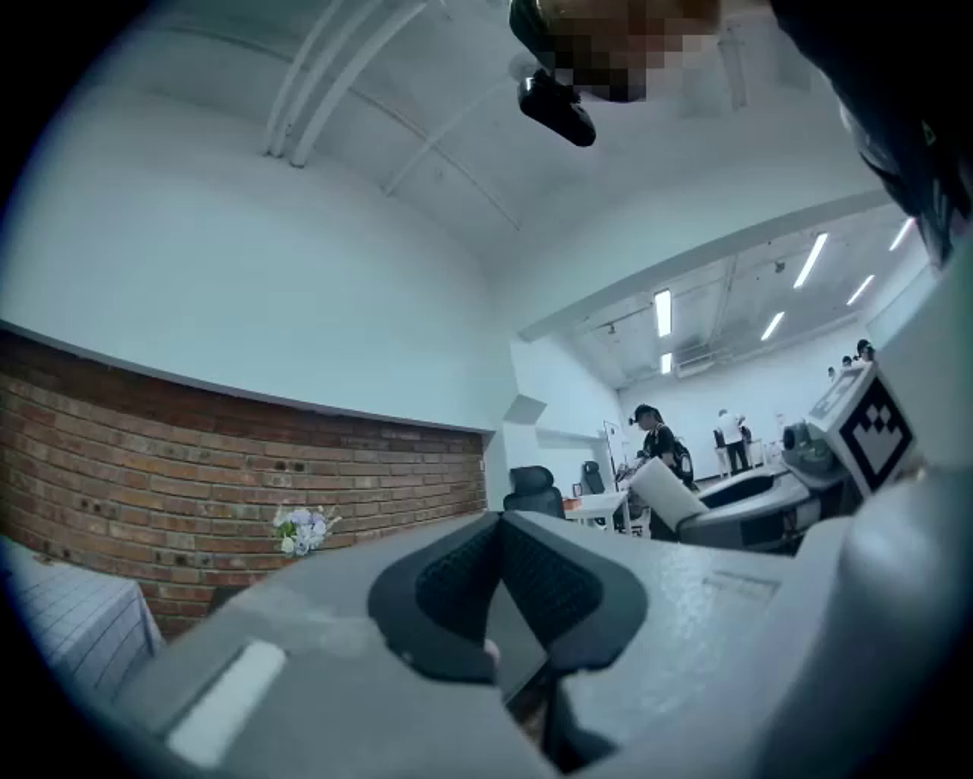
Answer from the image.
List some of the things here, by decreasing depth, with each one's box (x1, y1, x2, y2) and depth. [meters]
- ceiling light: [655, 289, 672, 338]; 2.229 m
- white table: [564, 490, 631, 534]; 1.662 m
- black office chair: [503, 466, 566, 519]; 1.280 m
- flower bouquet: [274, 507, 341, 557]; 0.498 m

